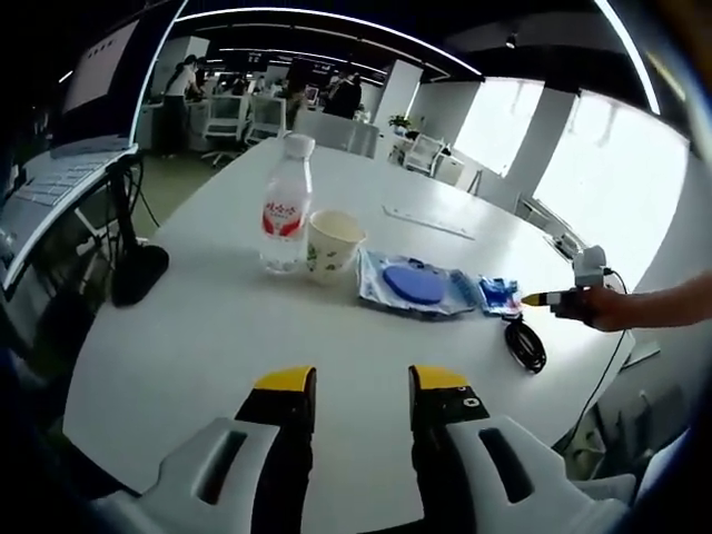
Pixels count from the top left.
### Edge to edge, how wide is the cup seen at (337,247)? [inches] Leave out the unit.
2.4

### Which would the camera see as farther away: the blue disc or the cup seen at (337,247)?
blue disc

